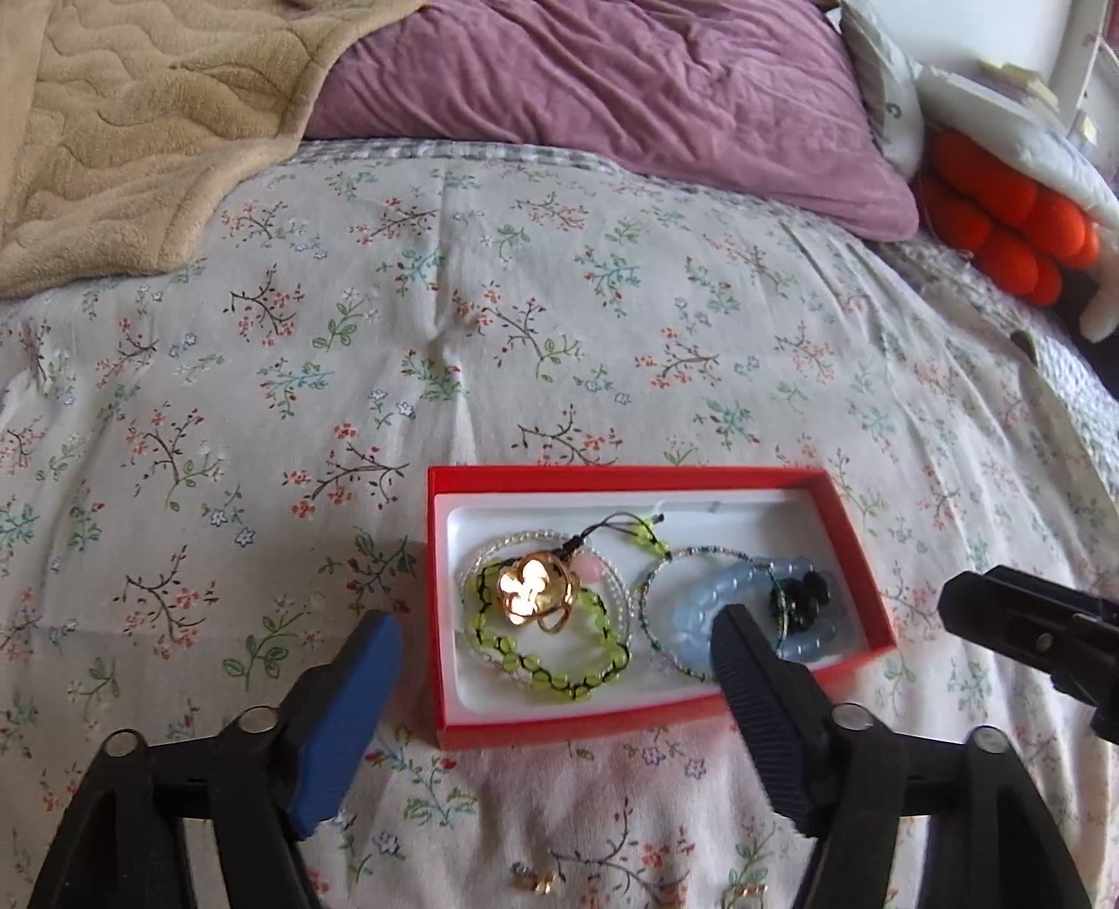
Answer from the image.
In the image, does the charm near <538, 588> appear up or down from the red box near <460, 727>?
up
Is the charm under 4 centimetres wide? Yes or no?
yes
